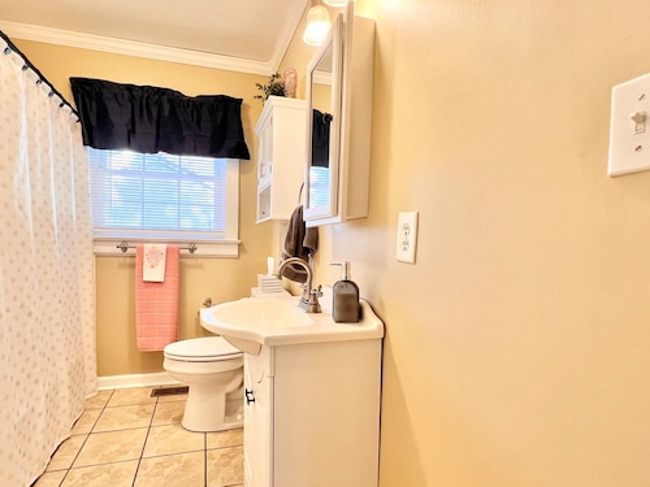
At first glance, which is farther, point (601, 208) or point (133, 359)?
point (133, 359)

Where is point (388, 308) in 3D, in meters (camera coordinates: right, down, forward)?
(0.19, 0.20, 1.05)

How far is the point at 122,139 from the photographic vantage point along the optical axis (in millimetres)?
2315

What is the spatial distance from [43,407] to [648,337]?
211cm

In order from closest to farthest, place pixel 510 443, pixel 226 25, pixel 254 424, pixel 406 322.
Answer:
pixel 510 443
pixel 406 322
pixel 254 424
pixel 226 25

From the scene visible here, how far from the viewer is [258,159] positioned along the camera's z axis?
8.63ft

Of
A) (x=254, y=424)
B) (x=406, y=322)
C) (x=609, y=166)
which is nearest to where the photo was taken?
(x=609, y=166)

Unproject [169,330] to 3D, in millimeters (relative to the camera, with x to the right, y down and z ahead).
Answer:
(-1099, 620, 2363)

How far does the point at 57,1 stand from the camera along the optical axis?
78.1 inches

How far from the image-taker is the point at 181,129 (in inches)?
96.5

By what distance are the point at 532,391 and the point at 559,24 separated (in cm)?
59

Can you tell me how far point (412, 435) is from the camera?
0.90 m

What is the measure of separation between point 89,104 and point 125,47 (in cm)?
47

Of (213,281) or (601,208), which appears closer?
(601,208)

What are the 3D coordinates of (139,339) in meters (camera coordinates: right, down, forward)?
(-1.29, 0.67, 2.31)

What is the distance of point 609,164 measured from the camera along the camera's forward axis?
1.64ft

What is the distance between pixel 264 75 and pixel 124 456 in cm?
259

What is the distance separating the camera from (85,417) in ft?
6.49

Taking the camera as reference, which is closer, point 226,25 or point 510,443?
point 510,443

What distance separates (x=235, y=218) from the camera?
2.62 metres

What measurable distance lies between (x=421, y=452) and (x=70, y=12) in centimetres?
285

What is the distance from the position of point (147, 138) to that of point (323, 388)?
216cm

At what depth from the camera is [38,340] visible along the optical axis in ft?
4.96
